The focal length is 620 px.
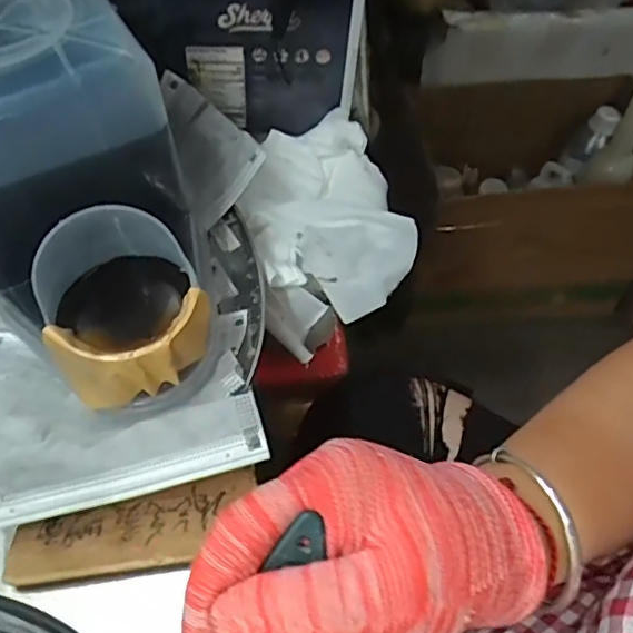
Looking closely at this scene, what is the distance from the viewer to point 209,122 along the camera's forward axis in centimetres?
49.1

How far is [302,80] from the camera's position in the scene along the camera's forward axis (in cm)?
51.7

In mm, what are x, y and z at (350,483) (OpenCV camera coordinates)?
(11, 54, 200)

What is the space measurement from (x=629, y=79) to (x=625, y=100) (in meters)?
0.078

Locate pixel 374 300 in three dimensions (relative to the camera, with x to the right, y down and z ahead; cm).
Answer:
(4.4, -1.2, 47.2)

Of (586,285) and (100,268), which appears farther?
(586,285)

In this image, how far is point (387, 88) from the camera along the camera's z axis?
4.127 ft

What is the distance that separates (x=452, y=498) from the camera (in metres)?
0.206

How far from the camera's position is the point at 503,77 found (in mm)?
1192

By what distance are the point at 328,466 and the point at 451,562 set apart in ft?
0.156

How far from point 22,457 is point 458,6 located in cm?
97.9

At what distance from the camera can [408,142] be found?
0.960m

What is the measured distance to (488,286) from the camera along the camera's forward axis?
4.106ft

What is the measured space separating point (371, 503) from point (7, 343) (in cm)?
30.9

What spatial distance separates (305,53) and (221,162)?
4.47 inches

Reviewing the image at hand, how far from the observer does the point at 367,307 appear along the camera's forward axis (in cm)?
46.8

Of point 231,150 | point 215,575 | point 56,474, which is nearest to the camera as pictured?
point 215,575

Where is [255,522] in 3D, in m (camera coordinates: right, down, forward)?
(-0.019, 0.064, 0.194)

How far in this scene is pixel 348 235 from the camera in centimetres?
48.8

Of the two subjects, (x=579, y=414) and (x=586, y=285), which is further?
(x=586, y=285)

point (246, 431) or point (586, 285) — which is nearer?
point (246, 431)

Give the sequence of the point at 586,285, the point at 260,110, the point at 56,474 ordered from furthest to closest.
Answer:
the point at 586,285 > the point at 260,110 > the point at 56,474

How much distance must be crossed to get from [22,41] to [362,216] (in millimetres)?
262
